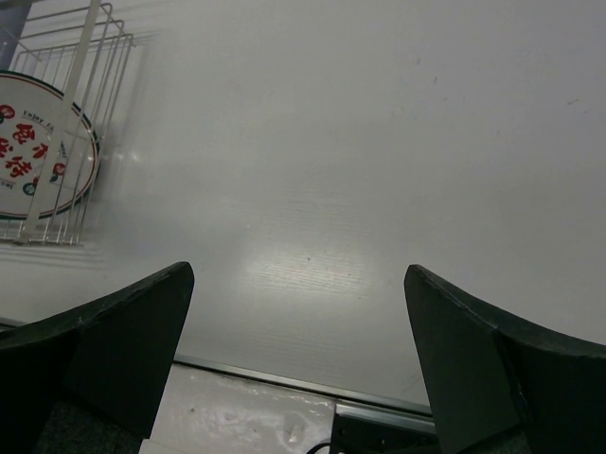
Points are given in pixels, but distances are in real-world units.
How far is the spot at (259, 19) from the spot at (206, 272)?
=> 390mm
please estimate depth for the spot at (213, 83)
=> 559mm
Taking depth into account, what's the distance between the spot at (202, 66) and the spot at (242, 413)?
=> 498mm
What's the z-distance of the spot at (202, 66) from the camera?
=> 575mm
Please tell me the depth of the spot at (477, 253) as seen from the camera.
=> 385mm
